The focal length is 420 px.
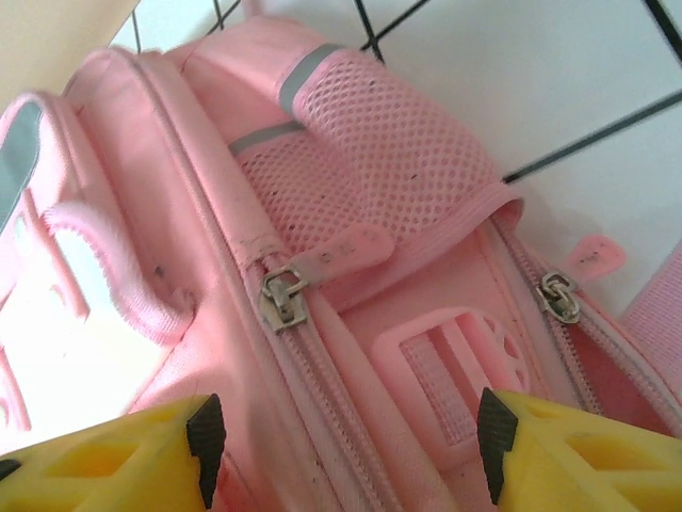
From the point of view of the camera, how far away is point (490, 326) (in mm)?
127

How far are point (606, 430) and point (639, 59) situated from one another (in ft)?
0.458

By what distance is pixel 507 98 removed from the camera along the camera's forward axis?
17.4 cm

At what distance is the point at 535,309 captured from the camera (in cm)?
13.8

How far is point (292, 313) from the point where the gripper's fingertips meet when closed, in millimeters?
29

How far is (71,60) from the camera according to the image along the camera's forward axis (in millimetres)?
427

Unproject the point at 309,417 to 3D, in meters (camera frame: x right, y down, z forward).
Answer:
(-0.007, 0.037, 0.098)

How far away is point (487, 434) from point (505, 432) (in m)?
0.010

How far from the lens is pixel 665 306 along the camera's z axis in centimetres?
13.8

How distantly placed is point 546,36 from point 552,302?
0.353 ft

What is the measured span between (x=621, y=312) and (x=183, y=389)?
0.479ft

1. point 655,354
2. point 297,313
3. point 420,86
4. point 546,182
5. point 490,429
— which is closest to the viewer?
point 490,429

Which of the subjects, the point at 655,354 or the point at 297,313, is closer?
the point at 297,313

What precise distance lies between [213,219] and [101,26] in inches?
15.74

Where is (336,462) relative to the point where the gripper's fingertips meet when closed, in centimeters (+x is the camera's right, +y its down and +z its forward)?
(-0.3, 1.1, 0.1)

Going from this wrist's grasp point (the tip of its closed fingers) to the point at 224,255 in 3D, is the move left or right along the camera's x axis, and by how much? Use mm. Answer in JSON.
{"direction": "left", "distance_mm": 34}

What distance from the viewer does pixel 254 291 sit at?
11.1 centimetres

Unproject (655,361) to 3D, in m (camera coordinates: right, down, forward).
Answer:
(0.102, 0.032, 0.135)

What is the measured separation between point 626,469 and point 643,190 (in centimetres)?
11.4

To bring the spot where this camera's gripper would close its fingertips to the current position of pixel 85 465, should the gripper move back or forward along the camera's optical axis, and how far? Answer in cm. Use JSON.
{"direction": "back", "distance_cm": 2.3}

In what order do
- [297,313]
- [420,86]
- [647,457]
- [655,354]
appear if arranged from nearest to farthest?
[647,457] < [297,313] < [655,354] < [420,86]

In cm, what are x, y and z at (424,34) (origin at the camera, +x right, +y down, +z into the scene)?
(4.0, -10.7, 19.8)

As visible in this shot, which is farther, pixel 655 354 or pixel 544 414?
pixel 655 354

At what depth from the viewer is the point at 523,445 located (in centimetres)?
7.1

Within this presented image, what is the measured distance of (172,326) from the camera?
122 millimetres

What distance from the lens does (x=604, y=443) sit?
0.070 m
